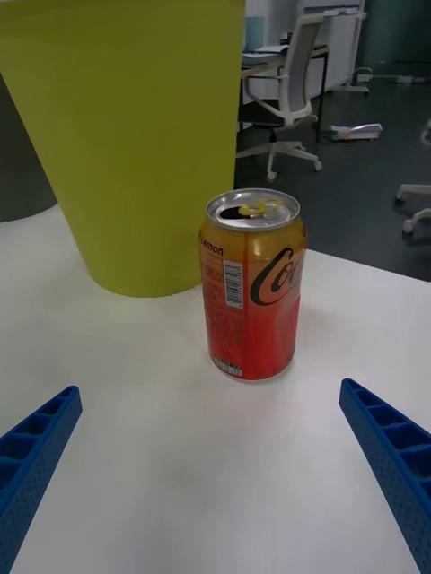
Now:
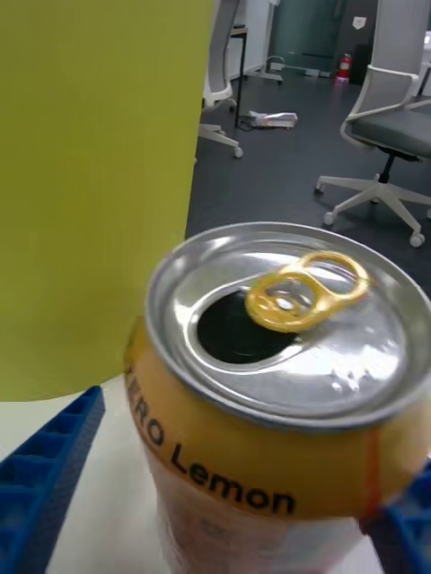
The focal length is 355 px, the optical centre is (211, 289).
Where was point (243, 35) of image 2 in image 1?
[324, 54]
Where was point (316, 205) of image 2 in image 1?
[395, 214]
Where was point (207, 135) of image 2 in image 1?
[288, 152]
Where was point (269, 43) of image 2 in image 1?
[356, 56]
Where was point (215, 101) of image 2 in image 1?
[295, 120]
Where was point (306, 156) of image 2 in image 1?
[389, 166]
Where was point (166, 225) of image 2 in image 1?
hidden
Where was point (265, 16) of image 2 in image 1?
[351, 31]
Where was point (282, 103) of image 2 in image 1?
[367, 115]
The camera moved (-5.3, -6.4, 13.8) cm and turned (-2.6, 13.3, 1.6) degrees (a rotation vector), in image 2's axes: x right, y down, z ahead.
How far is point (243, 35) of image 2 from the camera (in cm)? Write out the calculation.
In image 1: (324, 54)
Lens distortion: too large to triangulate
Depth by eye ≈ 285.4 cm
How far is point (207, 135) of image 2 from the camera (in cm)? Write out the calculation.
In image 1: (288, 152)
Lens distortion: small
Corrected for the turn = (288, 152) rotated by (2.6, -13.3, -1.6) degrees = (201, 135)
Disparity in x = 201 − 207 = -6 px, too small to triangulate
Depth by eye ≈ 283.2 cm
